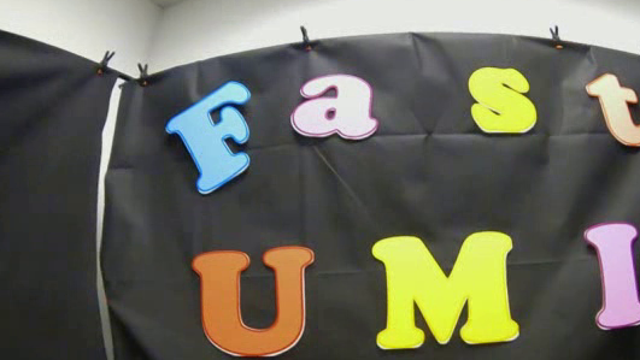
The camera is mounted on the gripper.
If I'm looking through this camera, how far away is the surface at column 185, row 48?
148.8 centimeters
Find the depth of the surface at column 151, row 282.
97.5 centimeters
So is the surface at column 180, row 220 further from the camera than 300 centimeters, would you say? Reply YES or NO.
NO
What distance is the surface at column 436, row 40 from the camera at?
108.4 centimeters
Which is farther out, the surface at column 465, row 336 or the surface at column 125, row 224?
The surface at column 125, row 224
